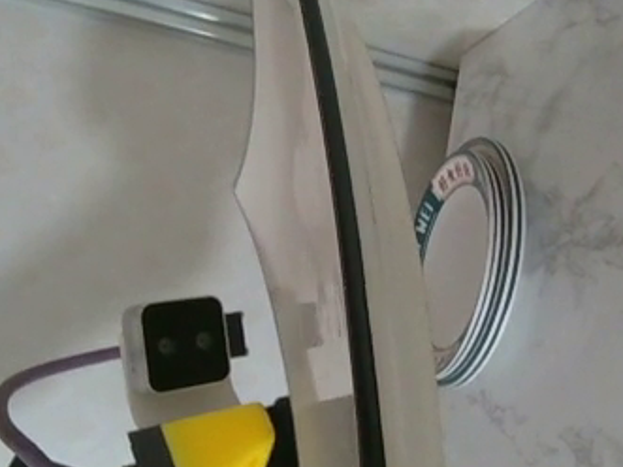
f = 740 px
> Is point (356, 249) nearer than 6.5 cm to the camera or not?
No
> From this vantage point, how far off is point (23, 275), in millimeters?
723 mm
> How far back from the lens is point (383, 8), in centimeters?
67.1 cm
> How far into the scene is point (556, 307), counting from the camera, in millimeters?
474 mm
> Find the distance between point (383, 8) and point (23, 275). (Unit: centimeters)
41.7 cm
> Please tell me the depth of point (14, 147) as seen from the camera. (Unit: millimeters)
729 mm
